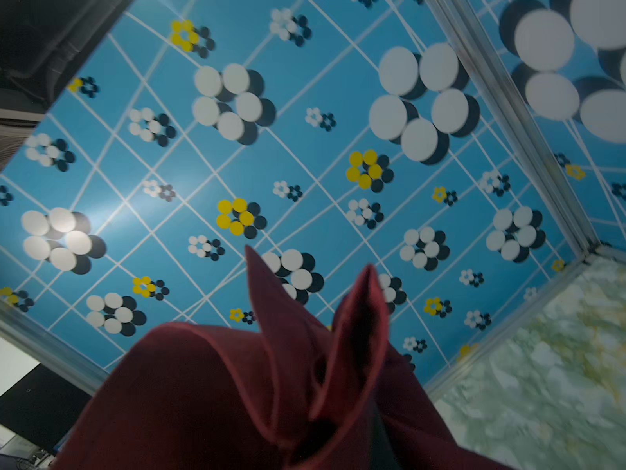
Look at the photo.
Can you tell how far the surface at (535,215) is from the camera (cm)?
The camera is 55.6 centimeters from the surface at (535,215).
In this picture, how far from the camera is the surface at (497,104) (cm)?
About 48.4 centimeters from the camera.
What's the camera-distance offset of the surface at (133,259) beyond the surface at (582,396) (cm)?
About 19.5 centimeters.
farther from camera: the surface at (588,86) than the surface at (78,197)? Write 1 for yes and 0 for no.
0
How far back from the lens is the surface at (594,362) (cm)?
Somewhere near 43.8 centimeters.
